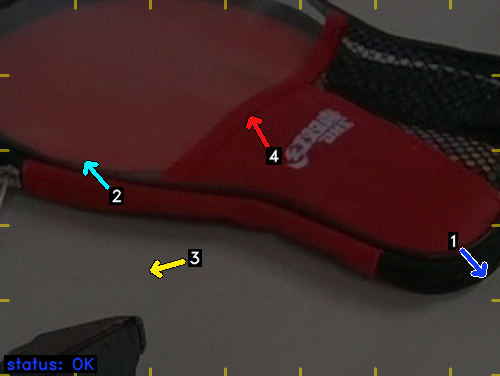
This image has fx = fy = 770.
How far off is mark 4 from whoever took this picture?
33.3 cm
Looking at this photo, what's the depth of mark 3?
29.7 cm
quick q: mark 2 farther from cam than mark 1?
Yes
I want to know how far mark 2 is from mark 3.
5.8 cm
